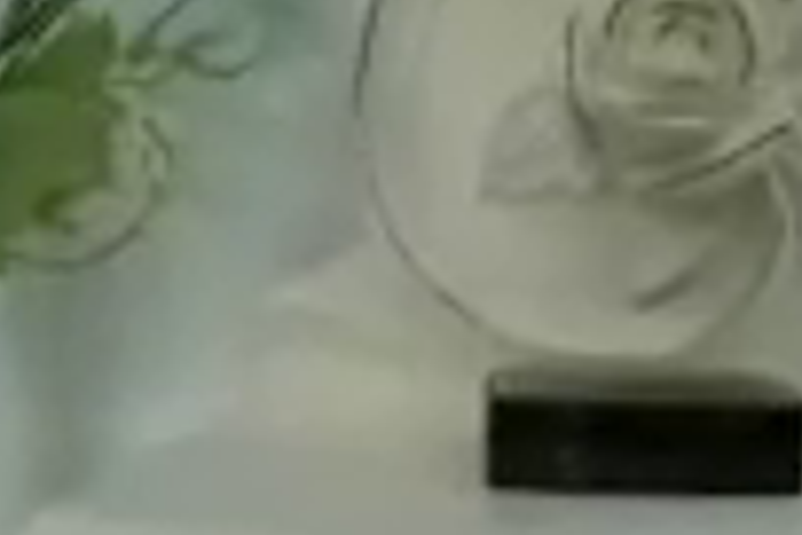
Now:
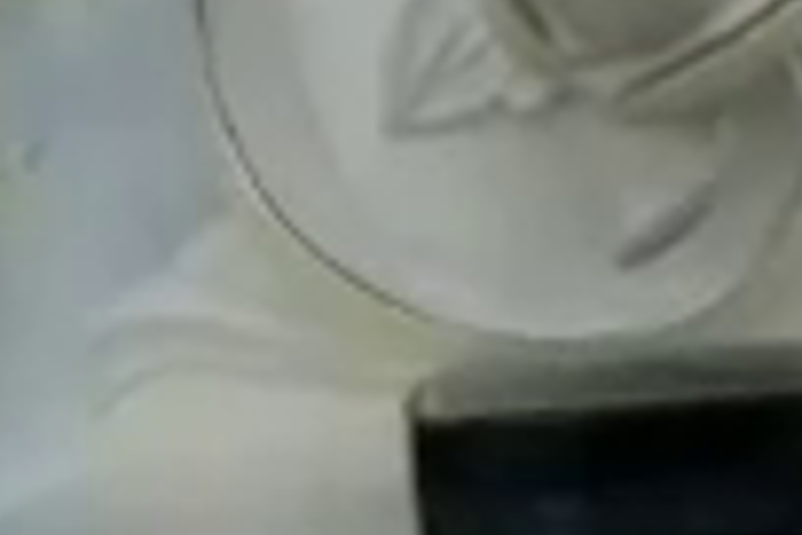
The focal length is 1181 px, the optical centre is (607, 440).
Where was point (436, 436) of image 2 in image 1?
[502, 404]
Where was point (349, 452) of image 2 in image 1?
[438, 409]
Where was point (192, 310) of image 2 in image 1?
[330, 309]
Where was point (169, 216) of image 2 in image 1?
[314, 237]
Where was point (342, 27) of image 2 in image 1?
[456, 123]
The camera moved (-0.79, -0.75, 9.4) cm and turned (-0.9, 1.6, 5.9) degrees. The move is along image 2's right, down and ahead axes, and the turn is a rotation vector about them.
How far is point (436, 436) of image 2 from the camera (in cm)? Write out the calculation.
Match in image 1: (502, 404)
Lens distortion: small
Without the rotation = (502, 404) rotated by (0.9, -1.6, -5.9) degrees = (465, 398)
Shift in y = 398 - 436 = -38 px
Pixels from centre = 398 - 440 = -42 px
Depth = (focal length * move down - pixels from centre * move ahead) / shift = (1181 * (-0.75) - (-42) * 9.4) / (-38) = (-885.75 - (-394.8)) / (-38) = -490.95 / (-38) = 12.9 cm
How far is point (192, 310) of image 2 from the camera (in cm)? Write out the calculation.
Match in image 1: (330, 309)
Lens distortion: too large to triangulate
Estimated depth ≈ 22.3 cm
